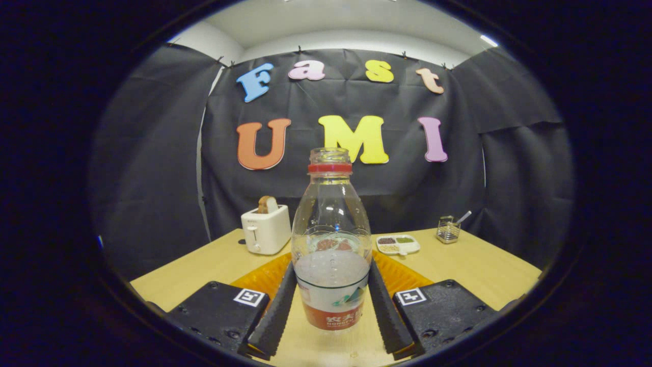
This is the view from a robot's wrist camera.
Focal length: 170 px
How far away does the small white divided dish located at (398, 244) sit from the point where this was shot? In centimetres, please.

54.5 centimetres

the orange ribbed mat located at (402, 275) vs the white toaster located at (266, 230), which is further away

the white toaster

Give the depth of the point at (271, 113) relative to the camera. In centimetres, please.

78.8 centimetres

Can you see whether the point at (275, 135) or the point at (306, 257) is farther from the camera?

the point at (275, 135)

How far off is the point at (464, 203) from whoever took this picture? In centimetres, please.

77.1 centimetres

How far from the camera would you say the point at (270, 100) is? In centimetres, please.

78.5 centimetres

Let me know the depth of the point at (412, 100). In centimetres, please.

76.4 centimetres

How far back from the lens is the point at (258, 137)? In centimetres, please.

78.9 centimetres

